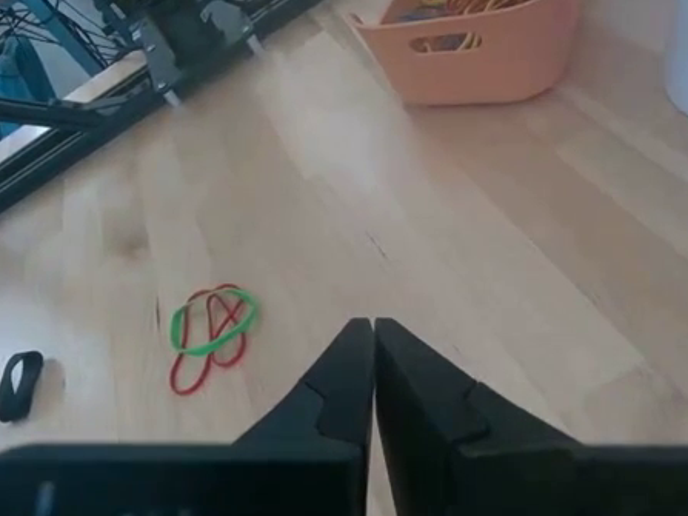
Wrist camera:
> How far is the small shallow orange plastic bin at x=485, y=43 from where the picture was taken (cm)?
30.7
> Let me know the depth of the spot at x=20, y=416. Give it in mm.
360
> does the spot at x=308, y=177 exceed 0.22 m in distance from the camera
Yes
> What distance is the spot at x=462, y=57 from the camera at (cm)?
32.0
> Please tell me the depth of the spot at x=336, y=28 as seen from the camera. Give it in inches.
19.7
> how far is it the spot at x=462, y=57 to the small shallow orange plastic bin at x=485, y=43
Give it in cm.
1.7
